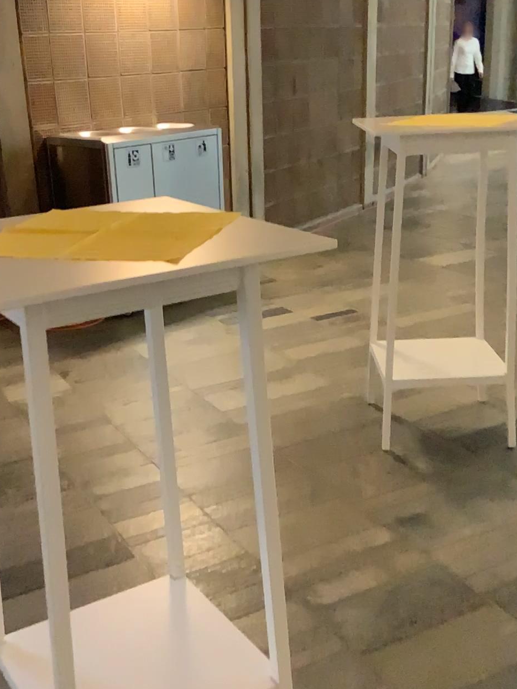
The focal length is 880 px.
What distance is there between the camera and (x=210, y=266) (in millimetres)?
1356

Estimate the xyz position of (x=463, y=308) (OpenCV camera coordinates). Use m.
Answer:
(1.12, -0.20, 4.87)

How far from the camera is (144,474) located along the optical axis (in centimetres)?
323

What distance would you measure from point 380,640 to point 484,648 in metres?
0.26

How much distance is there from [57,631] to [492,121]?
2.33 m

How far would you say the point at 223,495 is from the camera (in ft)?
10.2

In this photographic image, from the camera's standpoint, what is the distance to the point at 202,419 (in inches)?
148

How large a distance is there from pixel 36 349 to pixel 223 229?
427 millimetres

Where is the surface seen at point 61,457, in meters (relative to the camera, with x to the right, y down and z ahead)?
(-0.77, 0.44, 3.43)

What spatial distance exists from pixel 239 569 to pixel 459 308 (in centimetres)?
263

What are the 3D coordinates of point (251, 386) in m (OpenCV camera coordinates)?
(-0.01, 0.08, 1.56)

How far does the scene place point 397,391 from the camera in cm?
351

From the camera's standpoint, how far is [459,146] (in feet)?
10.0

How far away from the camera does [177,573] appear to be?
205 cm

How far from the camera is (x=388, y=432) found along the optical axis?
3456mm

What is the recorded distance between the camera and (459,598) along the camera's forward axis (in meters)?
2.48
